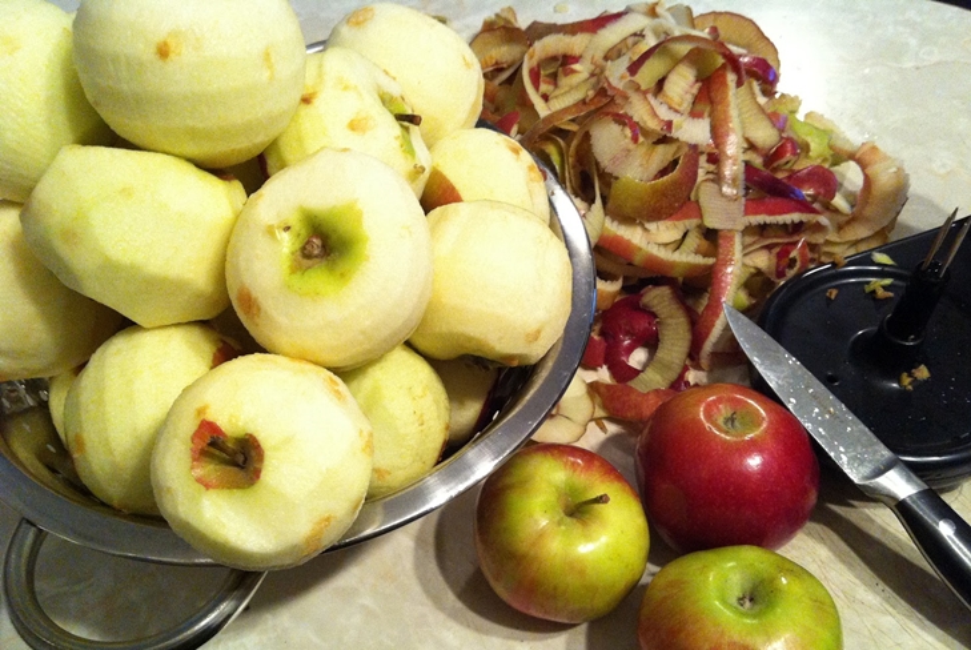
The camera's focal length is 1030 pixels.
Prompt: I want the one farther from the camera, the red apple at column 725, row 469 or the apple peel at column 666, row 338.
Response: apple peel

Prompt: What gripper opening do I need for the red apple at column 725, row 469? Give it in mm.
Response: 72

Prompt: Would a ruler show the green apple at column 135, row 231 as wider than 50 millimetres?
Response: Yes

Prompt: How much distance separates the camera from the green apple at column 135, row 231? Give it in mm.
Response: 310

